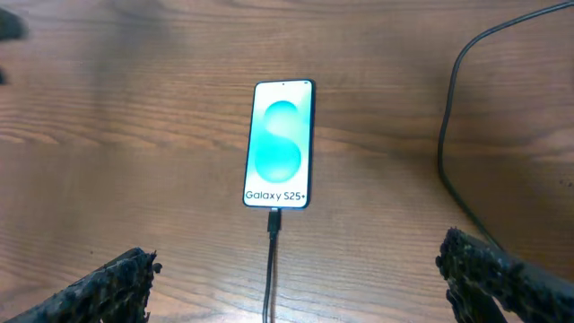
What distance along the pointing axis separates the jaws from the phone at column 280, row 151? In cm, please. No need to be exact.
24 centimeters
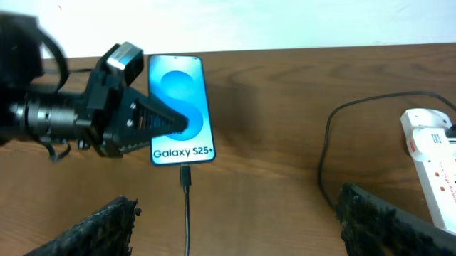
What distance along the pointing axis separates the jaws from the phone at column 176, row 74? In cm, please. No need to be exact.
24 centimeters
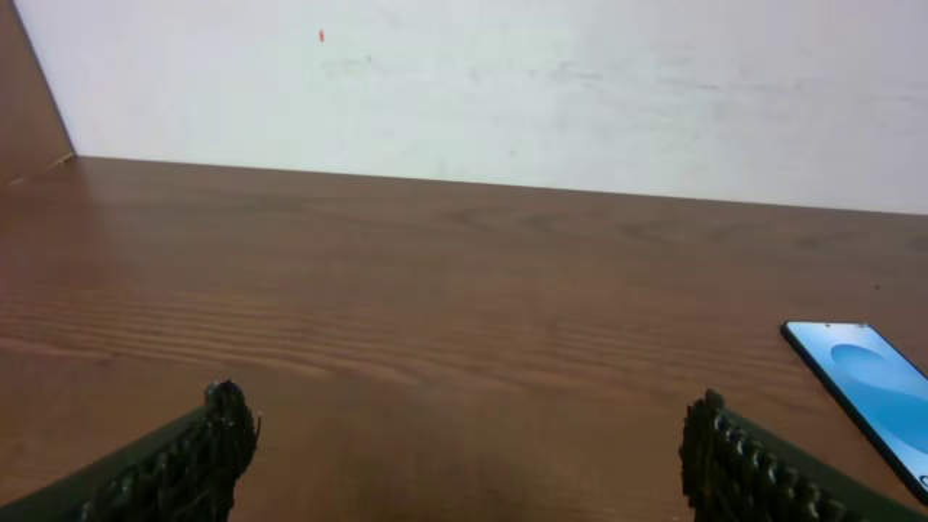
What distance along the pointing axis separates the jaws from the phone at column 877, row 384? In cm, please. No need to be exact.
19 centimeters
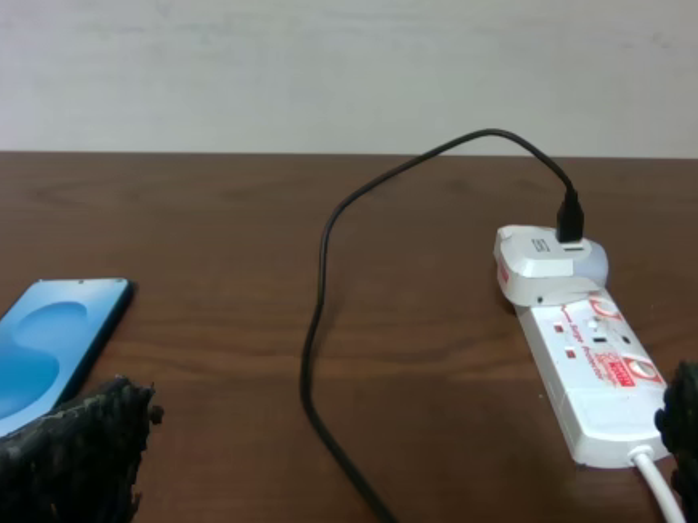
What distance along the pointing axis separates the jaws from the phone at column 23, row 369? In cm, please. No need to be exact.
18 centimeters
